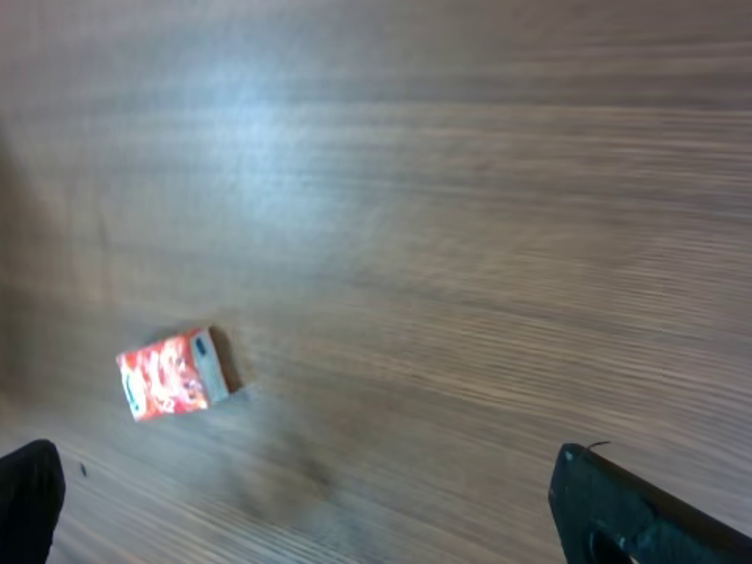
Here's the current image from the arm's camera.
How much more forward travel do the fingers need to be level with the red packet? 208 mm
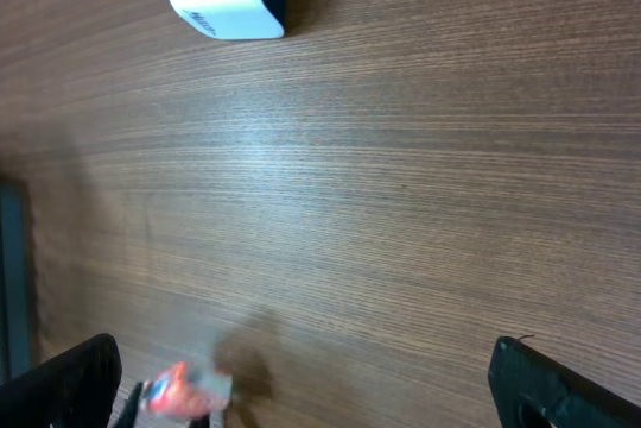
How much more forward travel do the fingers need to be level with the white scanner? 276 mm
